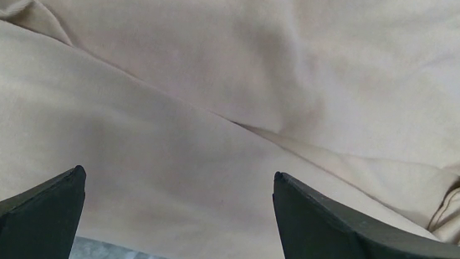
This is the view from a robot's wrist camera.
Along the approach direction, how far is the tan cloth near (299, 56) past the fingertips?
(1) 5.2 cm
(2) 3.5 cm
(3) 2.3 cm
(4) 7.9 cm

(4) 7.9 cm

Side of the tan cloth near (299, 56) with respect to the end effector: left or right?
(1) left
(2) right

(2) right

